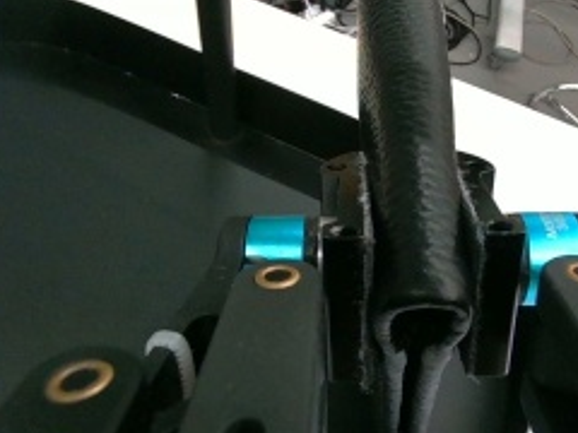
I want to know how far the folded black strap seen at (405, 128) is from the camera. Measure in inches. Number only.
4.0

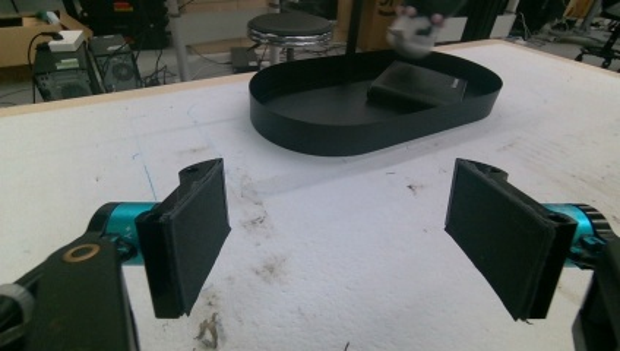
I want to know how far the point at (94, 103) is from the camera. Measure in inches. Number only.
13.3

